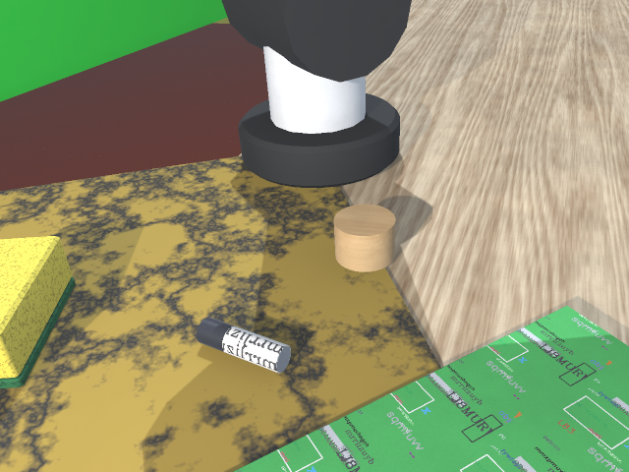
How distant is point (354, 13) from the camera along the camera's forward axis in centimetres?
40.0

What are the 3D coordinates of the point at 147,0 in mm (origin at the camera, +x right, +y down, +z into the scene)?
(-1277, -1805, 4494)

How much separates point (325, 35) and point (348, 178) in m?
0.107

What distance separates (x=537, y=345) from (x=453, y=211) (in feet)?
0.496

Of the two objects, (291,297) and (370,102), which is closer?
(291,297)

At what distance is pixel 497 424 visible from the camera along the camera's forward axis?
0.810 feet

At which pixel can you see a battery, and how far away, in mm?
(244, 344), 293 mm

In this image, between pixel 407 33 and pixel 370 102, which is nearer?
pixel 370 102

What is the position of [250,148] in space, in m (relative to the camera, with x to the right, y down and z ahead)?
(-0.051, -0.069, 0.464)

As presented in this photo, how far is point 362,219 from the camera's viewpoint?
361 millimetres

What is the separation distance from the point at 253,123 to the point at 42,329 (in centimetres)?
23.9

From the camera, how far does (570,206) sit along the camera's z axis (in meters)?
0.415

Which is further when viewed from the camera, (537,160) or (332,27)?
(537,160)

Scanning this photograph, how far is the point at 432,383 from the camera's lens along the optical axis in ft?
0.878

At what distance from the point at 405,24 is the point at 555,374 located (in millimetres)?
271

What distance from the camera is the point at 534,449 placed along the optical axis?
0.772 feet

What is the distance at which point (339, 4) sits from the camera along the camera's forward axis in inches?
15.43

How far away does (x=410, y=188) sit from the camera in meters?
0.451
